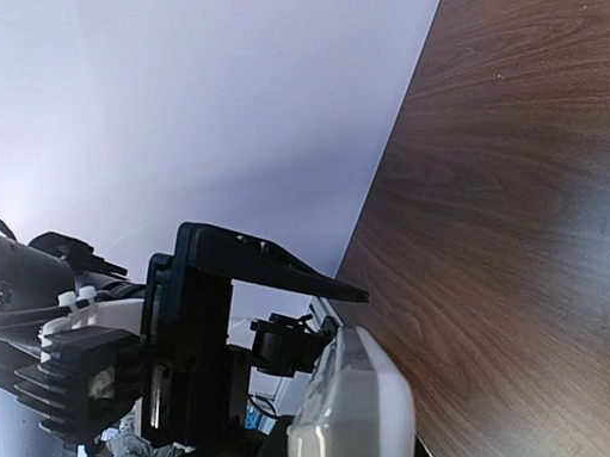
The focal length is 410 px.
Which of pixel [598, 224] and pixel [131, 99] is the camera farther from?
pixel [131, 99]

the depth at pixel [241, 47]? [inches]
27

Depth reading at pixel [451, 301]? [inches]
16

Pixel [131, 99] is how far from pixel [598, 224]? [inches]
28

